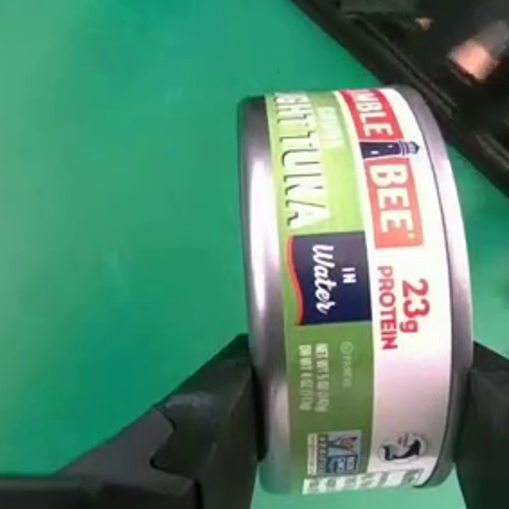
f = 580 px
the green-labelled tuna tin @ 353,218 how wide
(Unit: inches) 1.4 inches.
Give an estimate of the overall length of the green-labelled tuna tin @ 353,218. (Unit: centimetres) 7.0 centimetres.
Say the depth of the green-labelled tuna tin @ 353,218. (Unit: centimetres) 9.1 centimetres.
